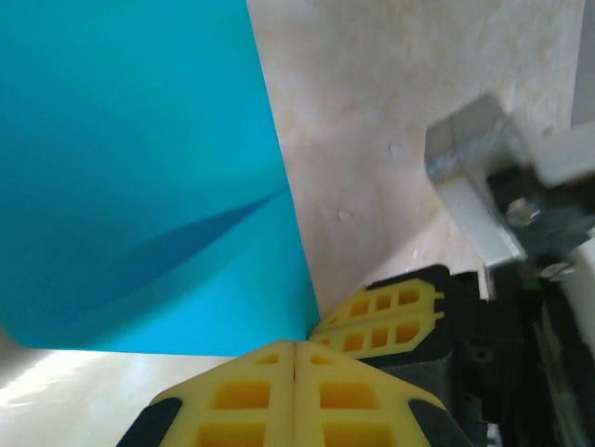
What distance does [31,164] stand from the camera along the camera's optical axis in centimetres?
8.8

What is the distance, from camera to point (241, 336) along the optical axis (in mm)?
142

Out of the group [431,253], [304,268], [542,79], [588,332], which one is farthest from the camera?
[542,79]

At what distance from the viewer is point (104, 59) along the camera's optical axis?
9.5 cm

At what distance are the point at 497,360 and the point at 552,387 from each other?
1.6cm

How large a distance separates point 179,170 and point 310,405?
0.080m

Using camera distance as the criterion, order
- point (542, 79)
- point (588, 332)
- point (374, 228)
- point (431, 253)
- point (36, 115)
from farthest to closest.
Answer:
point (542, 79)
point (431, 253)
point (374, 228)
point (588, 332)
point (36, 115)

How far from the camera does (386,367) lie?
0.125 meters

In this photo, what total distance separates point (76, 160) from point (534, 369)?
5.93 inches

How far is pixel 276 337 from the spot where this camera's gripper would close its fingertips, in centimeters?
6.3

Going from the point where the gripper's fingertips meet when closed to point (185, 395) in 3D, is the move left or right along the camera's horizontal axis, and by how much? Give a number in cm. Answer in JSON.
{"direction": "left", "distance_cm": 2.0}

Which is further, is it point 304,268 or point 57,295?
point 304,268

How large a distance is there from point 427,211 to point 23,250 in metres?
0.214

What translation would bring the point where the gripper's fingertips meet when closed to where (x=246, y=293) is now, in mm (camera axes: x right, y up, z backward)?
(-18, 9, -47)

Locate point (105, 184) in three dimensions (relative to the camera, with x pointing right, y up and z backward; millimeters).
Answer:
(-51, 11, -100)

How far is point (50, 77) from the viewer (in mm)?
88

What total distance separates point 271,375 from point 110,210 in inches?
2.55

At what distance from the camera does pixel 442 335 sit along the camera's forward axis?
0.124 metres

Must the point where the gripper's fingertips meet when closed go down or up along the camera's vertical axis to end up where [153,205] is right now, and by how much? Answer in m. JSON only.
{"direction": "up", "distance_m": 0.041}

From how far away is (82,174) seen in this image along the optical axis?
96 millimetres

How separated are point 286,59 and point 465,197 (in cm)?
8.5

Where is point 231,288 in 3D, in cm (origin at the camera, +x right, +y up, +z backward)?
(-2.2, -2.3, -13.5)

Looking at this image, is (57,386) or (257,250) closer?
(57,386)

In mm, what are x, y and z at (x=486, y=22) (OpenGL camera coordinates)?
(138, 144, -256)

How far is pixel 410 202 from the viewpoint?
219 mm

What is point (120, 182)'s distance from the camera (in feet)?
0.337
